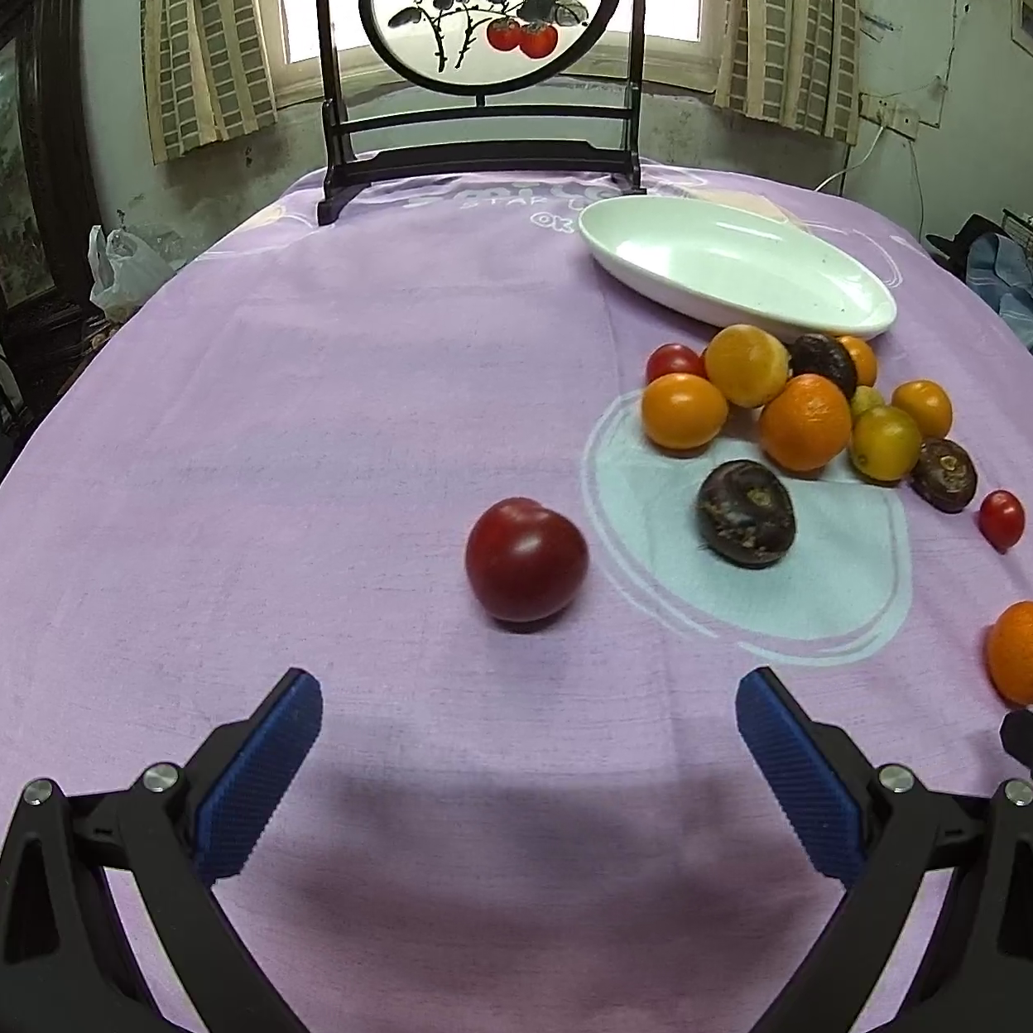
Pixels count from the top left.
Question: Is the dark fruit at <746, 514> lost if only the right half of the frame is kept?
Answer: No

Question: From the camera's view, can you rule out the dark red plum at <526, 559> being to the right of the dark fruit at <746, 514>?
Answer: Yes

Question: Does a band rising from the image's bottom edge touch the round painted panel at <483, 158> before it touches the dark fruit at <746, 514>?
Answer: No

